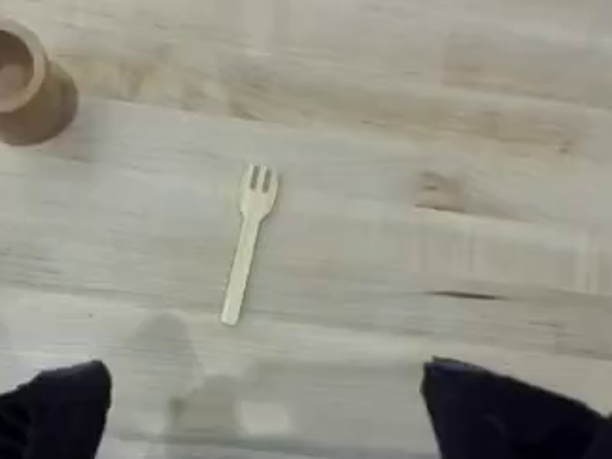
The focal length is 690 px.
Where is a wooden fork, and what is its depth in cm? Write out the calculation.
Location: (248, 240)
Endpoints: (239, 320), (263, 165)
Apparent span = sqrt((263 - 239)^2 + (320 - 165)^2) = 157 px
Real span: about 10.8 cm
Depth = focal length * real span / apparent span = 690 * 10.8 / 157 = 47.5 cm
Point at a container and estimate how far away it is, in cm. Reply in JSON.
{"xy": [8, 80], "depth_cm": 44.4}
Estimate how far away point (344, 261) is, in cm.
47.6
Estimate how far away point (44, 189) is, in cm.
46.2
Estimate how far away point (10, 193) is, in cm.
46.0
